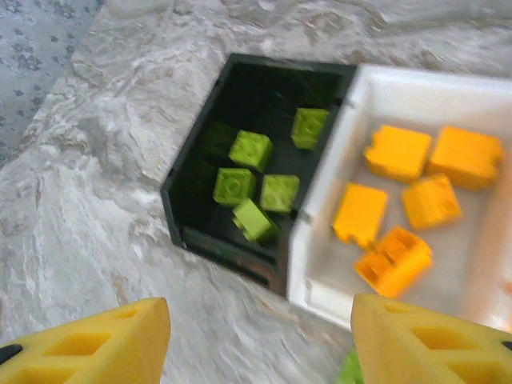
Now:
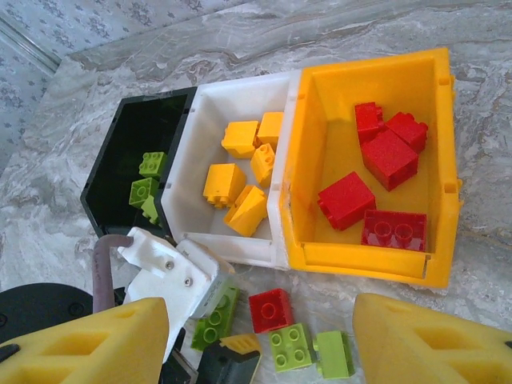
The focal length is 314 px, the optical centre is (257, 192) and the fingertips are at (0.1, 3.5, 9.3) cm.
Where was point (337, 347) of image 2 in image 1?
out of view
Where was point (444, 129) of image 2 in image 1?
out of view
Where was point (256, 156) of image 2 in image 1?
[422, 191]
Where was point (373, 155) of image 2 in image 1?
out of view
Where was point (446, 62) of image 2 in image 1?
out of view
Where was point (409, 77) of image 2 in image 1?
out of view
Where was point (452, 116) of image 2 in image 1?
out of view
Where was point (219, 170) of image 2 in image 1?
[362, 197]
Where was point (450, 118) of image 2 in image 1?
out of view
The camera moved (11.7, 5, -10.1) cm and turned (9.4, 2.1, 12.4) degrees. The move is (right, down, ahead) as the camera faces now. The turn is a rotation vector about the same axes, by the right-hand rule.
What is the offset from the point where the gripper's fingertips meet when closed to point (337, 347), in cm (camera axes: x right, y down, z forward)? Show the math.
In image 1: out of view, so can't triangulate
Estimated depth ≈ 23.1 cm
Right of the camera ≈ 6.0 cm
Down from the camera ≈ 11.5 cm
Offset = (right, down, depth) - fingertips = (6.0, 11.5, 23.1) - (0.1, 3.5, 9.3) = (5.9, 8.0, 13.8) cm
Is that point where the fingertips would close? no
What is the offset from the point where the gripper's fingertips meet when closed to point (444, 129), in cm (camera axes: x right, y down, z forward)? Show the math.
In image 1: out of view, so can't triangulate
Estimated depth ≈ 21.9 cm
Right of the camera ≈ 13.2 cm
Down from the camera ≈ -4.5 cm
Offset = (right, down, depth) - fingertips = (13.2, -4.5, 21.9) - (0.1, 3.5, 9.3) = (13.1, -8.0, 12.6) cm
Is that point where the fingertips would close? no
